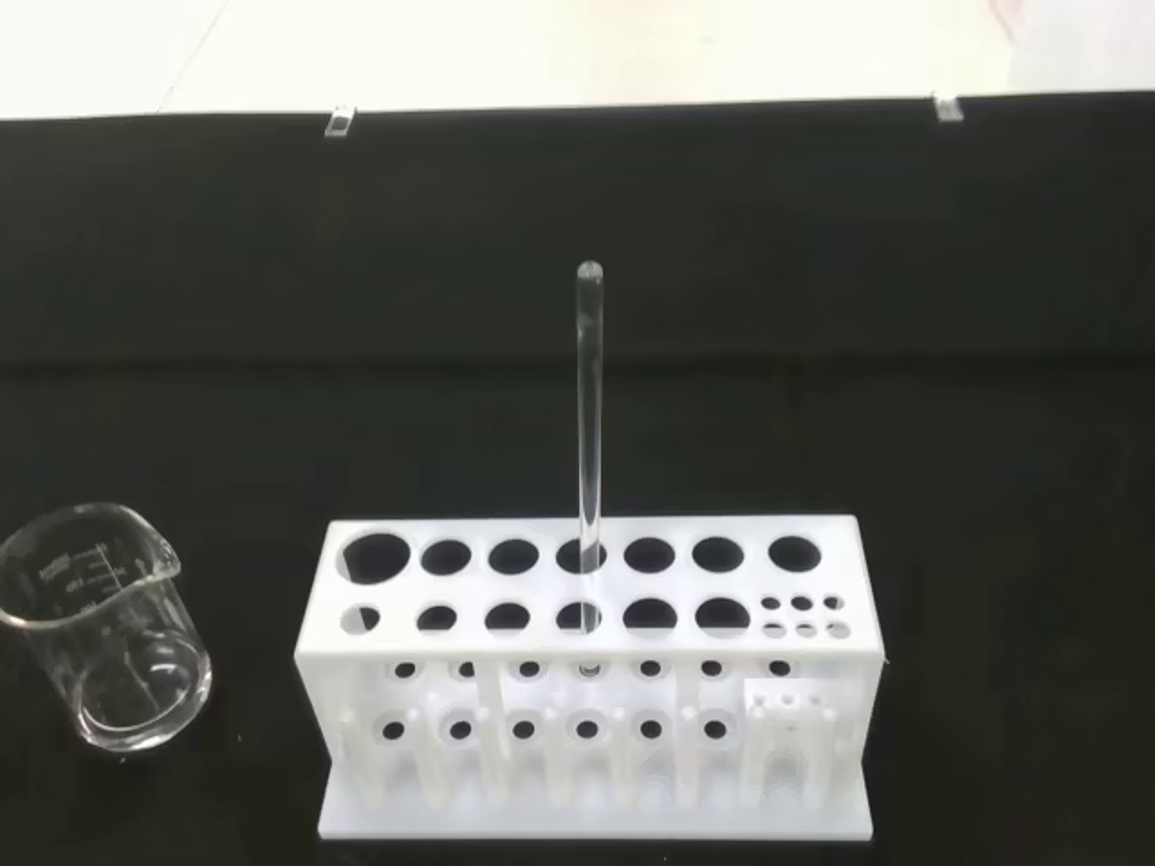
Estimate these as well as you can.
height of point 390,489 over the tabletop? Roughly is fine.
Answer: 0.00 meters
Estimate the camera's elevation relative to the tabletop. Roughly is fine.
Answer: 0.44 meters
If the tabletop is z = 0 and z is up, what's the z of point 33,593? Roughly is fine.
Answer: 0.07 meters
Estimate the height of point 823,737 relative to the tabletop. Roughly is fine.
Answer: 0.06 meters
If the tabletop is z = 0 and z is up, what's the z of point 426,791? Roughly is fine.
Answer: 0.02 meters
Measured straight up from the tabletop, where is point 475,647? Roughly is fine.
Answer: 0.09 meters
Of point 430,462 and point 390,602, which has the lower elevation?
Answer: point 430,462
